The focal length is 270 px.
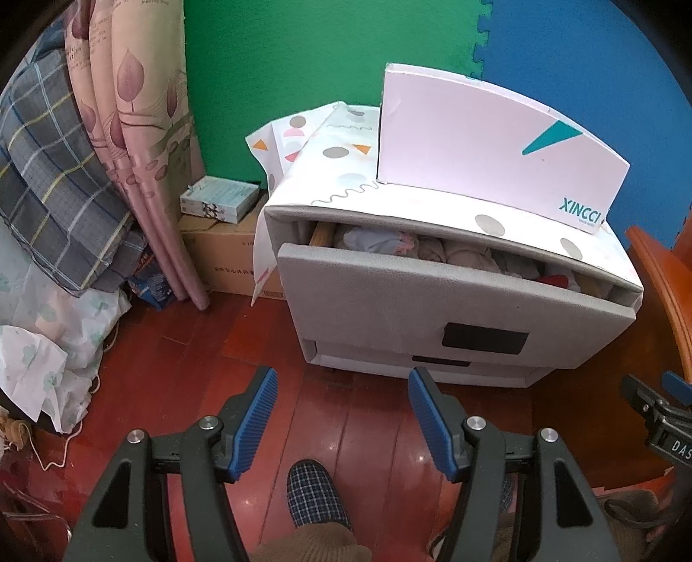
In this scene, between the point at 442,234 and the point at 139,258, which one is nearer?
the point at 442,234

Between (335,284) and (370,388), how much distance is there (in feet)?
1.340

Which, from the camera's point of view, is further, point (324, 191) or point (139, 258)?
point (139, 258)

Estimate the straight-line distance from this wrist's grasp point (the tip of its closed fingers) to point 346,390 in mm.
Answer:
479

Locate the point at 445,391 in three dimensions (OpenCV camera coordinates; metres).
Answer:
(0.245, 0.224, 0.565)

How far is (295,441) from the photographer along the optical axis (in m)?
0.506

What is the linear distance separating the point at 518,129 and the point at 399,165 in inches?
4.90

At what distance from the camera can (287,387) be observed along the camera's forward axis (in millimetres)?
579

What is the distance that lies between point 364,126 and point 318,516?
64.1 cm

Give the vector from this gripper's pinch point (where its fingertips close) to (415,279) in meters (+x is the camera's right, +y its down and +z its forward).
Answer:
(0.062, -0.050, 0.085)

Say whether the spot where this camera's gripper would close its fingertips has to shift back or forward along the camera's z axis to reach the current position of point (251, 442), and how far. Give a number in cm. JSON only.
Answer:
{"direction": "back", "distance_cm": 5.5}

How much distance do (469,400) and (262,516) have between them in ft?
1.773

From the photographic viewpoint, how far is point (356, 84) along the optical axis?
42.5cm

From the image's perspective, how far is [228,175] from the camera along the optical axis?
0.633 metres

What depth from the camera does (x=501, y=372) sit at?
430 mm

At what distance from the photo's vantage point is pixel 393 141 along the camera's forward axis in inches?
8.18

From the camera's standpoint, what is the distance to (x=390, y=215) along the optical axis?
213 mm

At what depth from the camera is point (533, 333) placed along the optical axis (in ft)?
0.793

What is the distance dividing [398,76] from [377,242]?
0.542 ft

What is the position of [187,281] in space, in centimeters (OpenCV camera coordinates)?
(-37.9, -3.8, 57.5)

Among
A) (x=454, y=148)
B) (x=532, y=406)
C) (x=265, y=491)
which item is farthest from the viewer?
(x=532, y=406)

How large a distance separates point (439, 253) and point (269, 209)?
209 millimetres

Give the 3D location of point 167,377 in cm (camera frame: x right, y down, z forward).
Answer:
(-46.8, 21.5, 57.8)

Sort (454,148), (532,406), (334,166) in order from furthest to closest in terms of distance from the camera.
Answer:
1. (532,406)
2. (334,166)
3. (454,148)

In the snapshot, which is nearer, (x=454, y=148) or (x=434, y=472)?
(x=454, y=148)

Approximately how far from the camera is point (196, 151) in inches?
21.15

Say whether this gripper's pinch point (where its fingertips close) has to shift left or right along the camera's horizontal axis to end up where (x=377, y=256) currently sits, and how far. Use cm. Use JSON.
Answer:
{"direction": "right", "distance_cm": 3.1}
